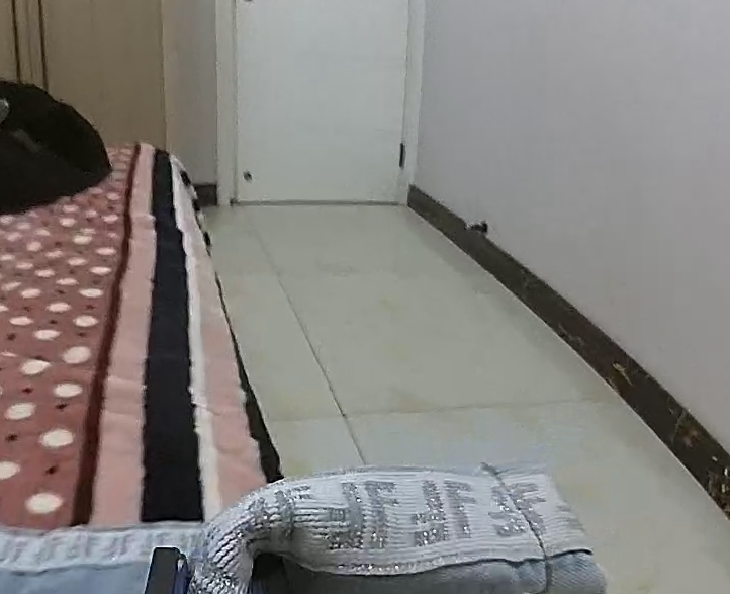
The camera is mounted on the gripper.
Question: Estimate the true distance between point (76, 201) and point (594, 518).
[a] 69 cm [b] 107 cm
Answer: b

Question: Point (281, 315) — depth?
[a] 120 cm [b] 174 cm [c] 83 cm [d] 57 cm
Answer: b

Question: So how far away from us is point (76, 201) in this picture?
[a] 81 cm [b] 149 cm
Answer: a

